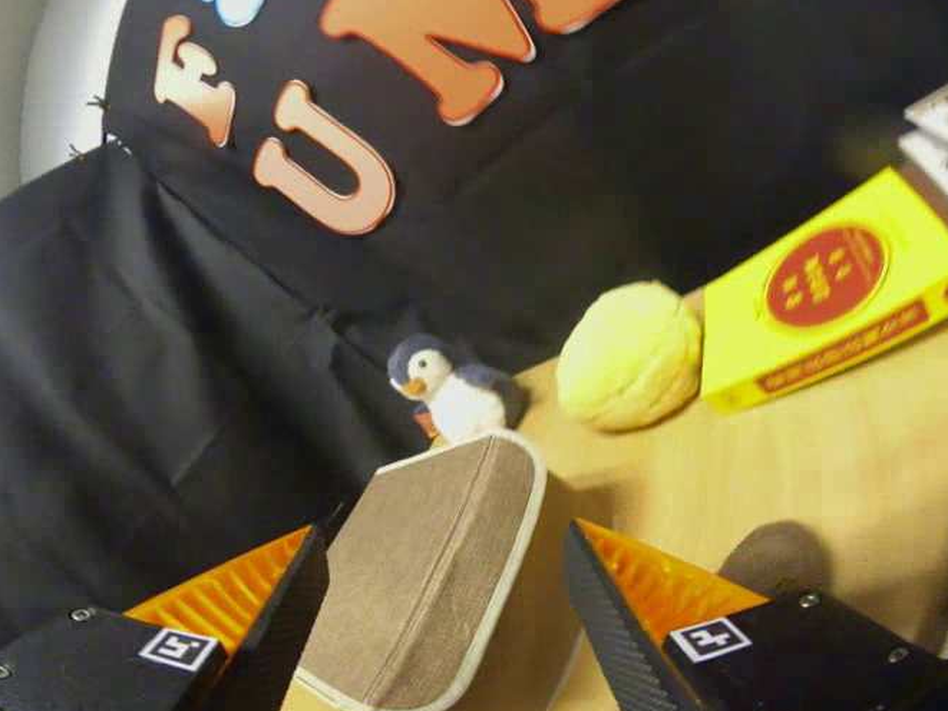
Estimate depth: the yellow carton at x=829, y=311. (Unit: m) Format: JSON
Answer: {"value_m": 0.280}
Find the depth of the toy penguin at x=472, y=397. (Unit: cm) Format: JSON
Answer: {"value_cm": 62.6}
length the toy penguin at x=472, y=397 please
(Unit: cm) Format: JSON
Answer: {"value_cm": 19.3}
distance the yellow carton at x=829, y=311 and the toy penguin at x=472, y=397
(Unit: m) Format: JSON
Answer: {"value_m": 0.452}
